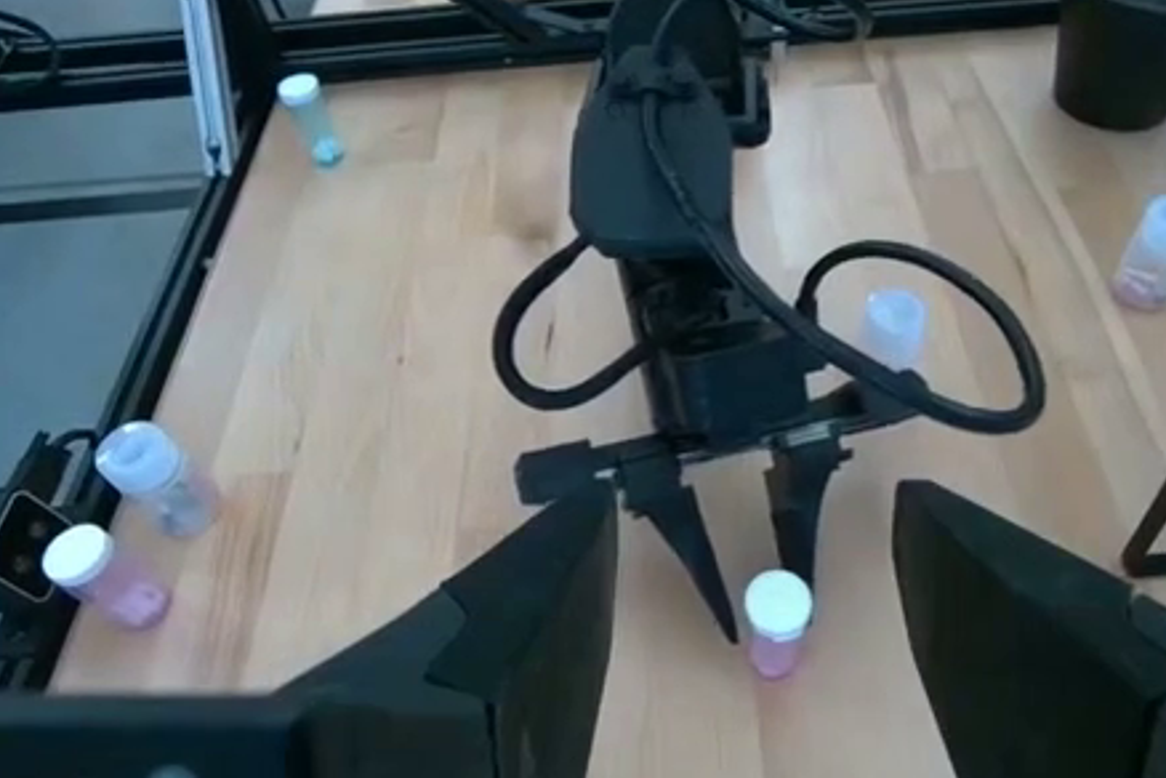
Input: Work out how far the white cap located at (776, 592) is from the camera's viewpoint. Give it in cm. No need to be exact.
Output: Roughly 34 centimetres
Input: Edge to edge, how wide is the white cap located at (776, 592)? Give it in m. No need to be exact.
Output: Roughly 0.03 metres
